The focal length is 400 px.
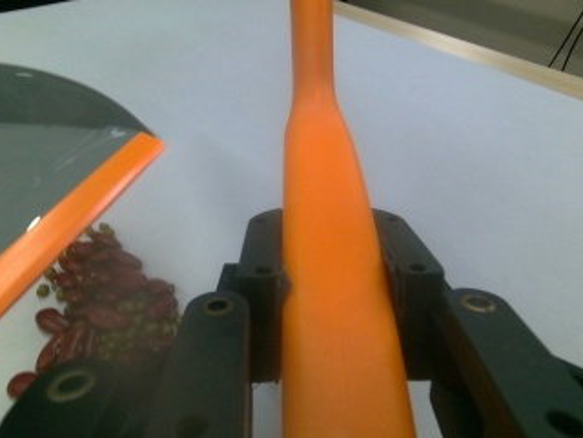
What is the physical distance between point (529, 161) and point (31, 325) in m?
0.267

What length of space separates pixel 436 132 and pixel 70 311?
22.7 centimetres

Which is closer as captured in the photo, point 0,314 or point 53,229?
point 0,314

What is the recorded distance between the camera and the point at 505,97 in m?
0.295

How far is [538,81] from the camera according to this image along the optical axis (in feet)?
1.181

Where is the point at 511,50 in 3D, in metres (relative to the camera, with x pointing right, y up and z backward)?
(0.684, 0.525, -1.230)

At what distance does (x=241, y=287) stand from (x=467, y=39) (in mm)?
1489

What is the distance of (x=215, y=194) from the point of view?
20.6 cm

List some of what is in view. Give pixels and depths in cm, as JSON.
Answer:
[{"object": "lip", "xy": [30, 265], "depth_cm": 16.3}]

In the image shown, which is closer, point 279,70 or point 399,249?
point 399,249

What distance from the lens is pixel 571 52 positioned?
44.09 inches

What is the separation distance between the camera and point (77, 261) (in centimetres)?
16.6

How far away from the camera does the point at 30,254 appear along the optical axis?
164 mm

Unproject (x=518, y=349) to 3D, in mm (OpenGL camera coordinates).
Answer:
(33, -19, -57)

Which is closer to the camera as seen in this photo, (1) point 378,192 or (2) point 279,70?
(1) point 378,192

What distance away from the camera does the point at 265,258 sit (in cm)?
8.4

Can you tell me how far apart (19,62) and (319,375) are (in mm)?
367

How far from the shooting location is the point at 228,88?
29.3 centimetres
